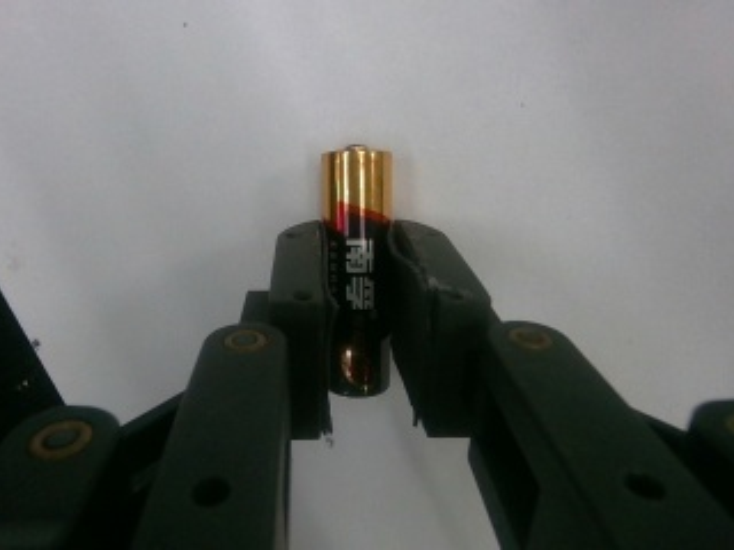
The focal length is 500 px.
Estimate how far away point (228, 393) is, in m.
0.062
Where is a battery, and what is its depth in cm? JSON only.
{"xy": [356, 166], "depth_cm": 9.0}
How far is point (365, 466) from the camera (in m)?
0.117
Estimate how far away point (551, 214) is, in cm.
10.5
